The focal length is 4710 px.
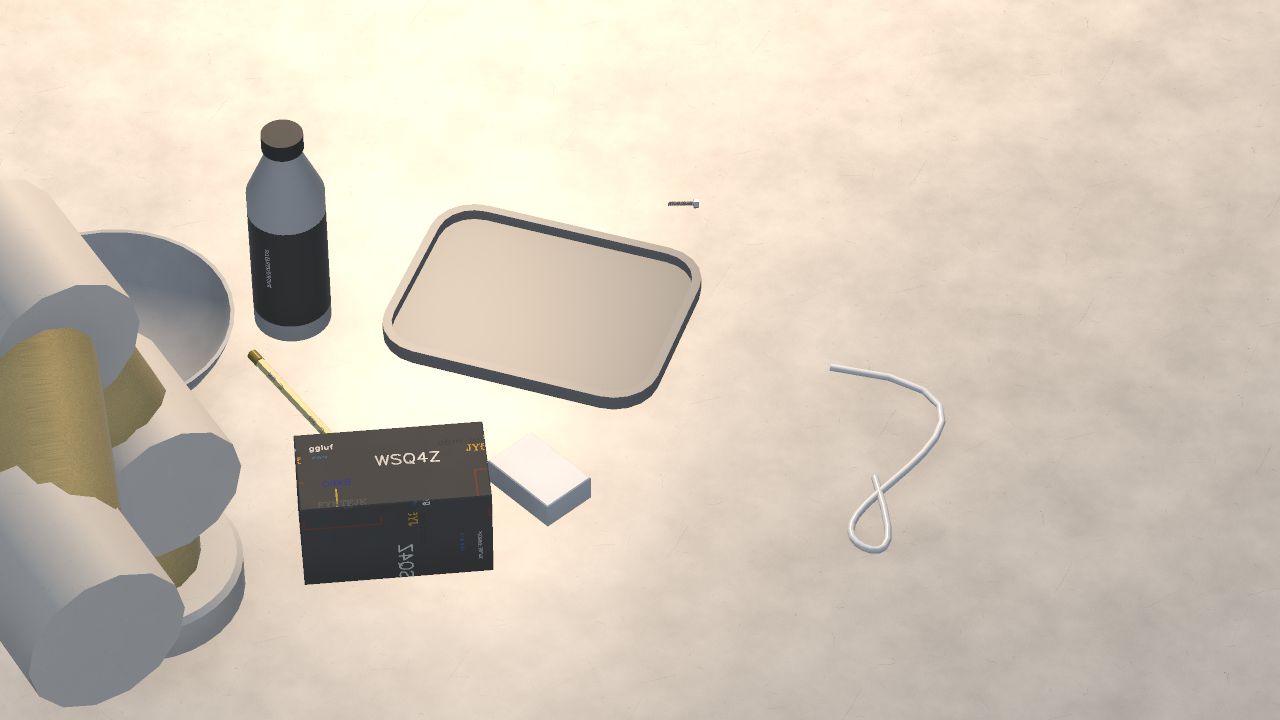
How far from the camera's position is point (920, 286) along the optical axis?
3.44 m

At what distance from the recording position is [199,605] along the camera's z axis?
3.17m

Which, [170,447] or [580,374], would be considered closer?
[170,447]

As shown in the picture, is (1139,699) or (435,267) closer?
(1139,699)

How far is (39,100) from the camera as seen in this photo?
11.749 feet

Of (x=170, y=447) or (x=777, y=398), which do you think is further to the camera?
(x=777, y=398)

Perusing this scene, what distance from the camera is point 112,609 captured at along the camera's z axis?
2.83 m

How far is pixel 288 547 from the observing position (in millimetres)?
3252

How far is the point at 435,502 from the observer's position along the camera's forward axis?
3.18 metres

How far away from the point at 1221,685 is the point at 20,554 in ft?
2.75

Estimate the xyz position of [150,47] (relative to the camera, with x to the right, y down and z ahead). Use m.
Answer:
(-0.377, -0.241, 3.626)

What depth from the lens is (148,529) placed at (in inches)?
121.89

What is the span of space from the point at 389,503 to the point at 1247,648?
0.59 m

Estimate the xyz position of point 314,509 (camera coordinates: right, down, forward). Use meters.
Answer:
(-0.220, 0.101, 3.175)

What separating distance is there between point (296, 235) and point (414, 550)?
0.26 metres

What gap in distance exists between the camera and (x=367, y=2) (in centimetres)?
366.6

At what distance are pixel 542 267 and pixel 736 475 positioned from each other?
250mm
